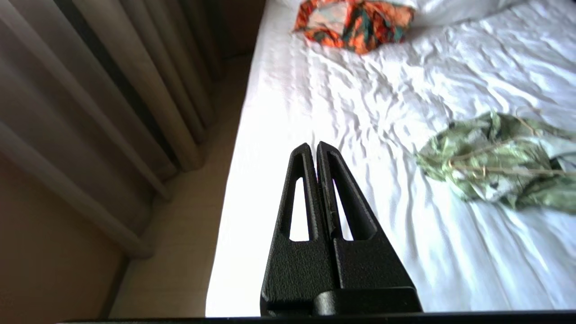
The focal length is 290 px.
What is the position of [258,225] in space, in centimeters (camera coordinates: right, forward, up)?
(-6.3, 64.5, -13.0)

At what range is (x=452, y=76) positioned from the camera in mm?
866

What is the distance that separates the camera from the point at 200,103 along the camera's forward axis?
1.671 meters

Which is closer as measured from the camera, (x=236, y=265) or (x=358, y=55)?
(x=236, y=265)

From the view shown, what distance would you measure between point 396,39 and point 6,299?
4.933 feet

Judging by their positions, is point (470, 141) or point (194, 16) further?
point (194, 16)

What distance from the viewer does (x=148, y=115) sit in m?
1.265

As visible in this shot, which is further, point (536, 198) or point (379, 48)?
point (379, 48)

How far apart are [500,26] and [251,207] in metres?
1.062

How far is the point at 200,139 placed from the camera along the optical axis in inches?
68.63

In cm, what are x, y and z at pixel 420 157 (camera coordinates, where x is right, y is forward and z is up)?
(32.0, 68.3, 2.2)

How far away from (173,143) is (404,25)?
3.700ft

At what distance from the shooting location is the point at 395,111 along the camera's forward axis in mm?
816

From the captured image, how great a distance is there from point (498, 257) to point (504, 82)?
554 millimetres

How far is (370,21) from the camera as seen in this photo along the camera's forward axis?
0.987 m

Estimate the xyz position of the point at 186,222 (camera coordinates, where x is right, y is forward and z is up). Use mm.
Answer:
(-495, 1428, -275)

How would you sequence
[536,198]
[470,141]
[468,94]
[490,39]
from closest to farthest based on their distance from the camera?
[536,198] → [470,141] → [468,94] → [490,39]

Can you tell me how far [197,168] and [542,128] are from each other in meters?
1.480

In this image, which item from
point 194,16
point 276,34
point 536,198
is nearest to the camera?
point 536,198

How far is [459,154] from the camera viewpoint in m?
0.623

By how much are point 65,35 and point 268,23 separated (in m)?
0.785

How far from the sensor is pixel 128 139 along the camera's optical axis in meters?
1.207

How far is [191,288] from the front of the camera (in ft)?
3.957
